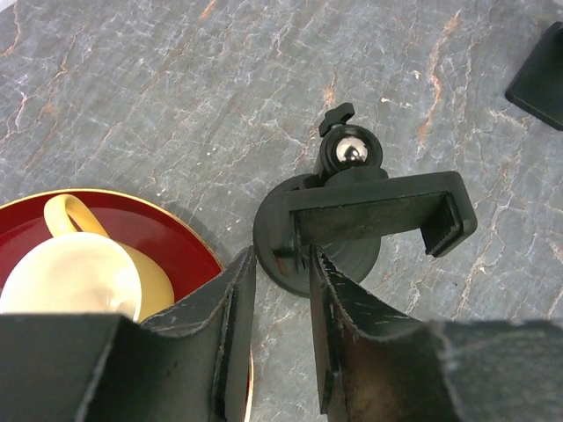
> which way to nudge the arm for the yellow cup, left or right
left
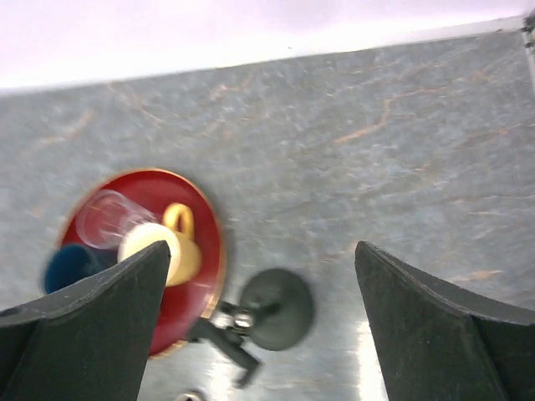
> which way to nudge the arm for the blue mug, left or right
left
